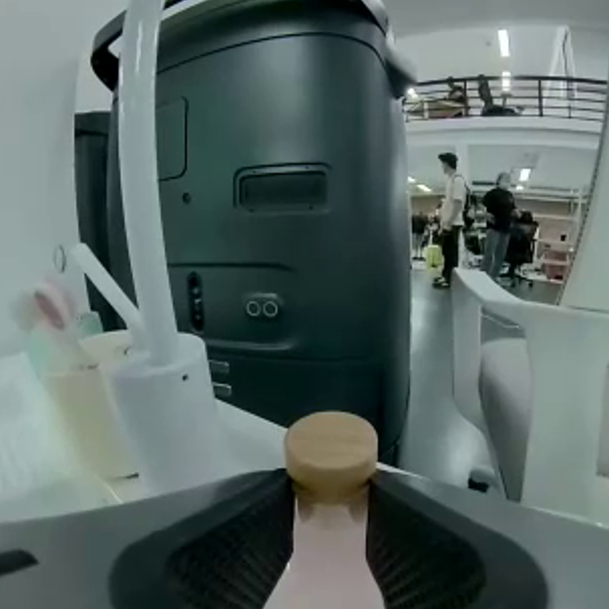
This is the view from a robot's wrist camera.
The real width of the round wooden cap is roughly 1.2 inches.
